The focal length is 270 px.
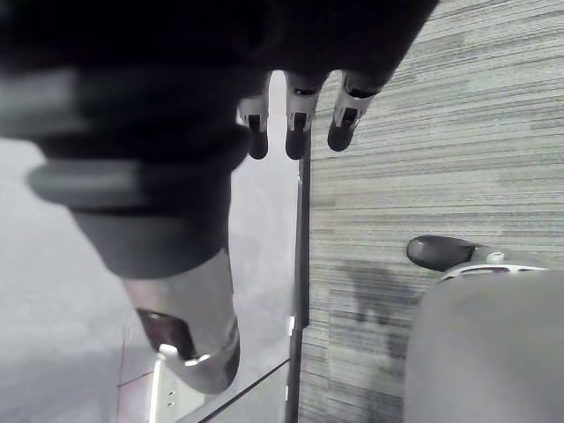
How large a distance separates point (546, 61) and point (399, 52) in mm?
770

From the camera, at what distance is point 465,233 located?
55.7 cm

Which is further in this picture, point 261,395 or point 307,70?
point 261,395

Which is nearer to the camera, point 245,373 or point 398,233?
point 245,373

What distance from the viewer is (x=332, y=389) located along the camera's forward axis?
1.980 feet

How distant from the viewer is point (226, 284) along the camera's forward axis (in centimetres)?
8.1

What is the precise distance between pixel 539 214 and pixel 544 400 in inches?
22.50

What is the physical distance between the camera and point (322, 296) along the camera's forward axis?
0.651 meters

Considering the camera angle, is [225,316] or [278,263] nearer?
[225,316]

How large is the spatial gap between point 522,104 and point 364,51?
725 millimetres

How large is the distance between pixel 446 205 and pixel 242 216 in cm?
44.5

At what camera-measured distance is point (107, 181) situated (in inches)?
1.76

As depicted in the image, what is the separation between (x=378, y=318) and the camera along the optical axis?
1.940 ft

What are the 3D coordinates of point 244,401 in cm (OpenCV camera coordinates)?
(-4.9, 29.1, 43.0)

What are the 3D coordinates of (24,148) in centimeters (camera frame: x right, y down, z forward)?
(-19.7, -5.7, 20.7)

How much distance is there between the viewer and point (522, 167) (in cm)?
53.3

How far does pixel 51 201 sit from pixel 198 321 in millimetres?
46

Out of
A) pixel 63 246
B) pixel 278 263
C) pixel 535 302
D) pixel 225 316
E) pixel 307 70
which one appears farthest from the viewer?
pixel 278 263

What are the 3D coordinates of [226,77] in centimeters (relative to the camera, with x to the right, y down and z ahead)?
(-0.8, -2.5, 4.7)

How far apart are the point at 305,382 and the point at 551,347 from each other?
25.08 inches

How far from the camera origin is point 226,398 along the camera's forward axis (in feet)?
1.285

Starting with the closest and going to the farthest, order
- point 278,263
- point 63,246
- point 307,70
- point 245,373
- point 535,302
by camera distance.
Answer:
1. point 307,70
2. point 535,302
3. point 63,246
4. point 245,373
5. point 278,263

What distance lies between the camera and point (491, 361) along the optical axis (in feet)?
0.315
